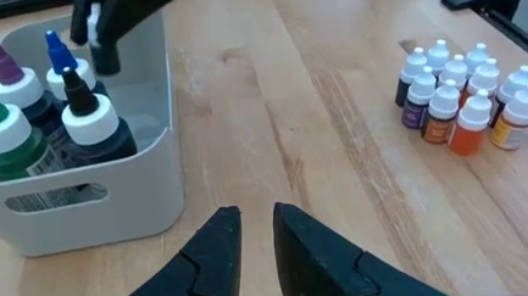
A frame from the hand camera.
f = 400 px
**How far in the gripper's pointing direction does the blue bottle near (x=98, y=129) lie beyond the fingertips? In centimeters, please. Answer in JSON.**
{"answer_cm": 10.4}

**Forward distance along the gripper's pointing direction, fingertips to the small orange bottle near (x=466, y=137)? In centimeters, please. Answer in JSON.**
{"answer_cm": 15.3}

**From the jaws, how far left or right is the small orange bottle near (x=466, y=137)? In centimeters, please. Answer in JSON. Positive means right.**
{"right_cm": 15.7}

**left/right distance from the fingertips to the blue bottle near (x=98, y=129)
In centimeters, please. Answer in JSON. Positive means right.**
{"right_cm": -7.4}

